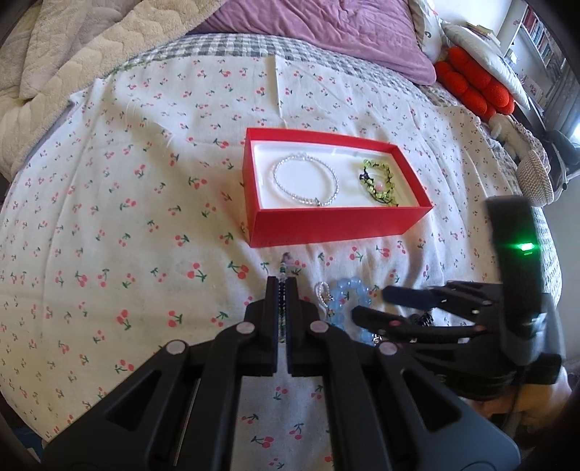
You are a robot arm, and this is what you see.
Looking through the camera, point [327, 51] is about 0.430 m away.
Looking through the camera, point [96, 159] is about 0.199 m away.
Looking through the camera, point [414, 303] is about 0.165 m away.
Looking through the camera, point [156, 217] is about 0.181 m away.
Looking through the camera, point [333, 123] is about 0.286 m away.
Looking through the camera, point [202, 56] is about 0.266 m away.
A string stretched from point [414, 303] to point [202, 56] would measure 0.436 m.
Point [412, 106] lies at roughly 0.356 m from the camera.
